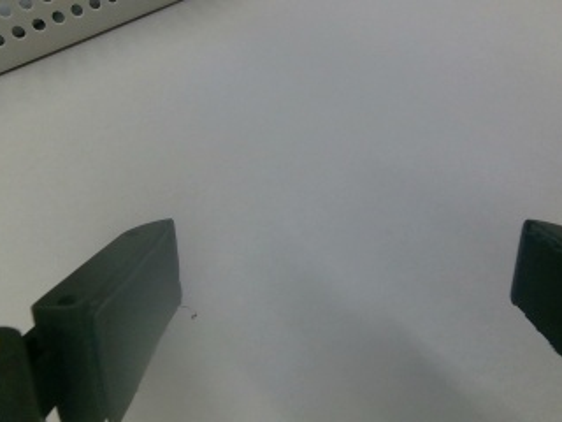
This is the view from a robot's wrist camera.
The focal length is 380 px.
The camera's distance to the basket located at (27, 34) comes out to 30 cm.
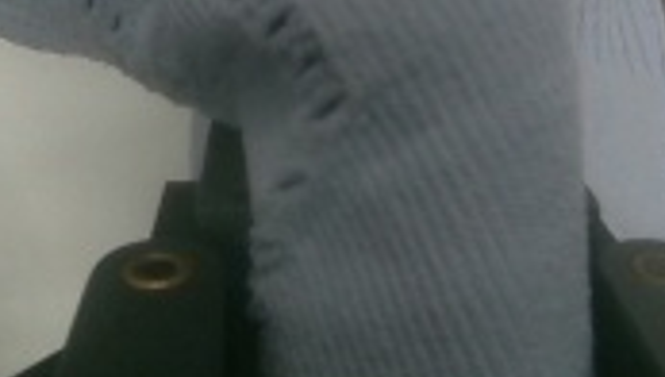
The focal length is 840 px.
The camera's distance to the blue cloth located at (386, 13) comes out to 7 cm.
